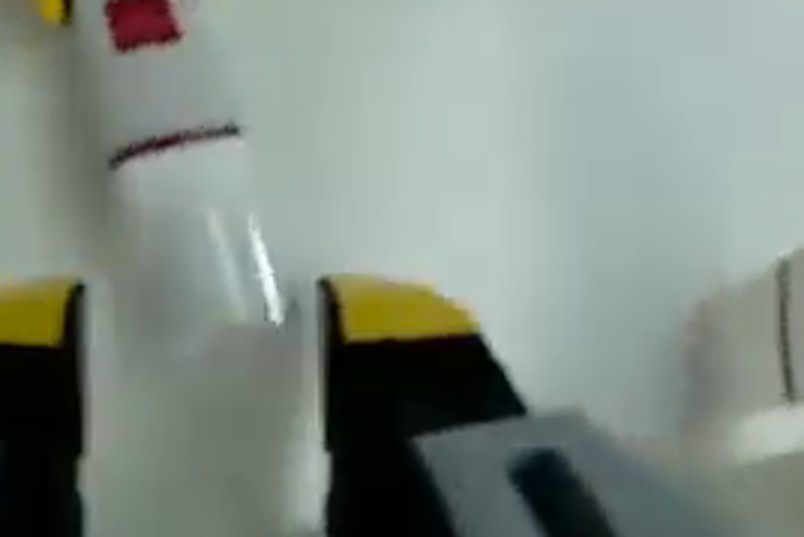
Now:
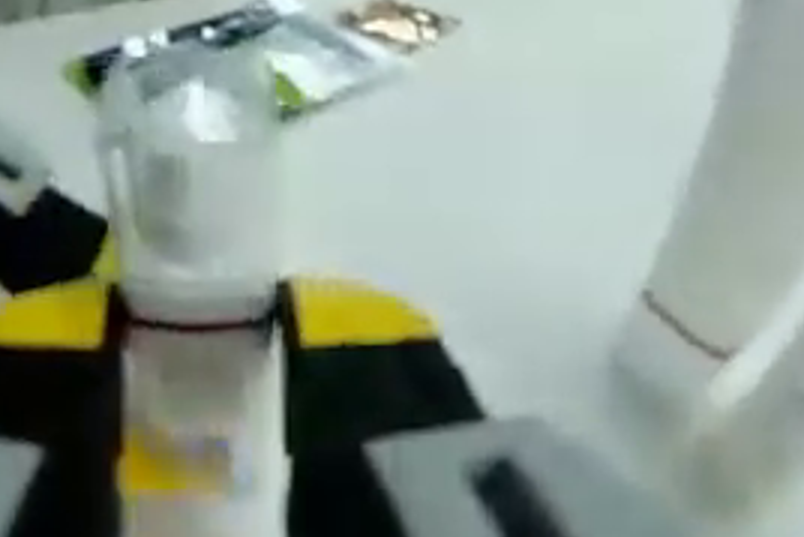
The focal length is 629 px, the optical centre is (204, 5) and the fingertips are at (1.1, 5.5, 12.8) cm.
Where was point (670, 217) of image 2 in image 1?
out of view
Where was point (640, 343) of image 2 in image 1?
[744, 313]
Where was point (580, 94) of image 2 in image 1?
out of view
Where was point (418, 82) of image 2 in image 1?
out of view
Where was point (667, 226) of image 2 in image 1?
out of view
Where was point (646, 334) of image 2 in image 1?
[753, 313]
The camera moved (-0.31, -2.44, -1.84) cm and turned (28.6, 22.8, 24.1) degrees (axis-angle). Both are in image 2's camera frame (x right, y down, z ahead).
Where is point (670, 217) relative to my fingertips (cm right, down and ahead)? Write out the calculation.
In image 1: out of view, so can't triangulate
Estimated depth ≈ 20.1 cm
Right of the camera ≈ 19.7 cm
Down from the camera ≈ 9.0 cm
Offset = (right, down, depth) − fingertips = (19.7, 9.0, 20.1) − (1.1, 5.5, 12.8) = (18.6, 3.5, 7.3) cm
Between the fingers? no
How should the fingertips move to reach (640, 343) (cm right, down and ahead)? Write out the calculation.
In image 1: (744, 313)
Lens distortion: too large to triangulate
Estimated depth ≈ 13.5 cm
Right of the camera ≈ 13.2 cm
Down from the camera ≈ 10.2 cm
Offset = (right, down, depth) − fingertips = (13.2, 10.2, 13.5) − (1.1, 5.5, 12.8) = (12.1, 4.7, 0.7) cm
Between the fingers? no
